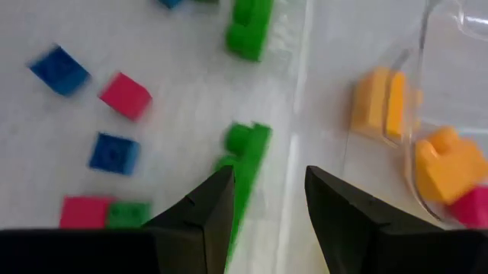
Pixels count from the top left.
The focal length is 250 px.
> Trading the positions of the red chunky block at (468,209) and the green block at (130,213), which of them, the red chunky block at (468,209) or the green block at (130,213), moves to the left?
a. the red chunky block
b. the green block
a
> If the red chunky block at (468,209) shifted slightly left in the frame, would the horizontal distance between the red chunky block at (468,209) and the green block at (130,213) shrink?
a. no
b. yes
b
